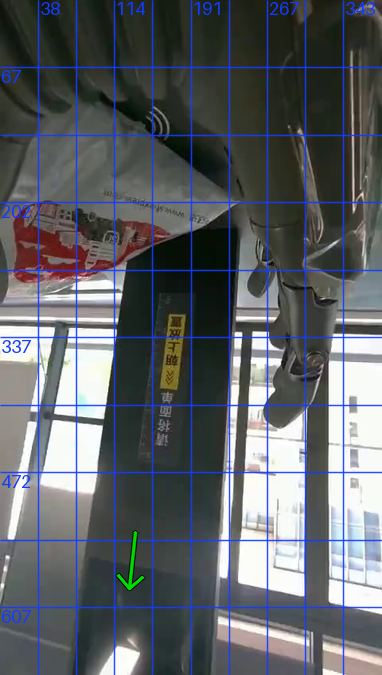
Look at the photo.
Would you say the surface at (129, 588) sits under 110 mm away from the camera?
no

